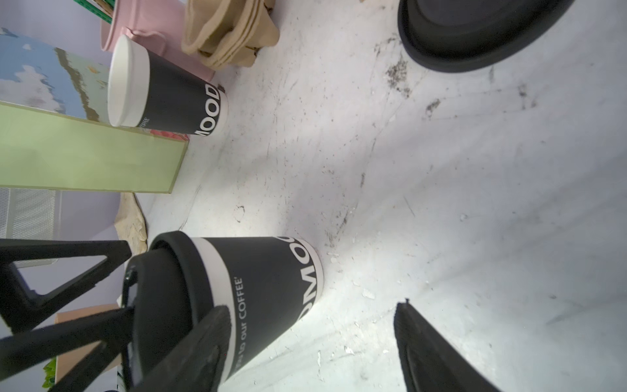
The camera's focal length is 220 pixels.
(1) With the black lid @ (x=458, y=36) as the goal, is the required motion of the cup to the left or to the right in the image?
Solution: right
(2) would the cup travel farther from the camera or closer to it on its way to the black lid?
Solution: closer
